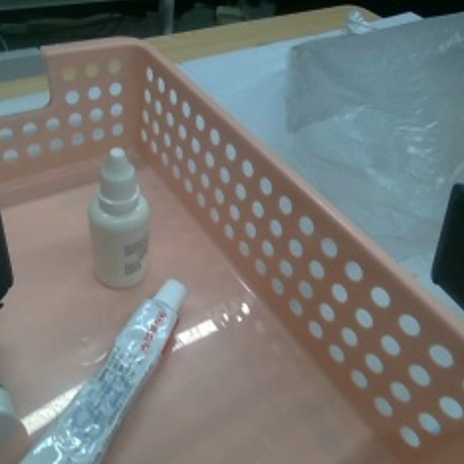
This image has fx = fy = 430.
Within the camera frame, is the tube situated up or down from the small white dropper bottle?
=> down
If we moved the tube instead of the camera, which way sideways would it need to go to be horizontally centred in the photo?
=> right
Is a gripper opening of 6cm too small to fit around the small white dropper bottle?
=> no
